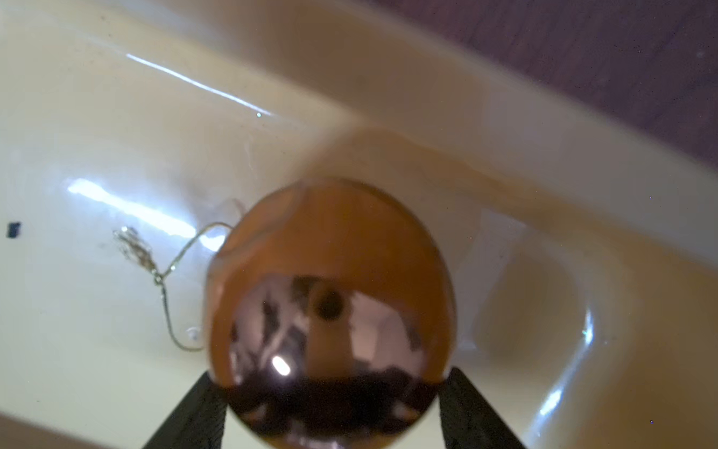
<question>Estimate how far from the lens the spot at pixel (37, 29) is. Answer in a sentence.</question>
<answer>That's 2.8 inches.</answer>
<question>Say the depth of the spot at pixel (490, 61). Tell me briefly.</question>
<answer>Somewhere near 3.3 inches.</answer>
<question>Does the spot at pixel (167, 36) sit beyond the 2 inches mark from the camera? True or false?</question>
<answer>True.</answer>
<question>Estimate how far from the lens the spot at pixel (510, 230) is. Tell me briefly.</question>
<answer>Somewhere near 4.0 inches.</answer>
<question>What margin of depth does the spot at pixel (181, 321) have over the spot at pixel (247, 26)? Tell me briefly.</question>
<answer>Roughly 1.0 inches farther from the camera.</answer>
<question>distance between the spot at pixel (167, 36) and the spot at pixel (510, 230)? Tell me briefly.</question>
<answer>3.8 inches or so.</answer>
